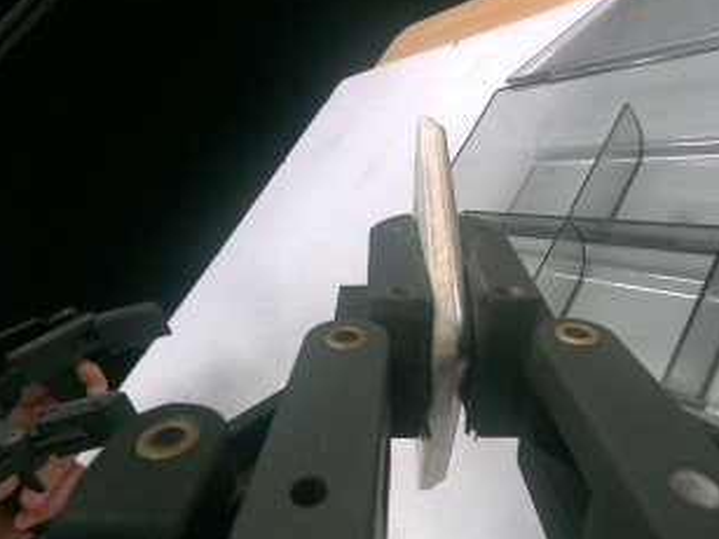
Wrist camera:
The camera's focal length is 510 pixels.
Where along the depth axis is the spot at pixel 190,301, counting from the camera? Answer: I'd say 53.3 cm.
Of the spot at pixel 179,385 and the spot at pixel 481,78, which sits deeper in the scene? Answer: The spot at pixel 179,385 is the more distant one.
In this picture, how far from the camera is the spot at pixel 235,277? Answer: The depth is 48.1 cm.
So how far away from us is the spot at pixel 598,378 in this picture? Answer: Maybe 6.2 cm.
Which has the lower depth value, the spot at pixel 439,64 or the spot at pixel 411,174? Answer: The spot at pixel 411,174 is closer to the camera.
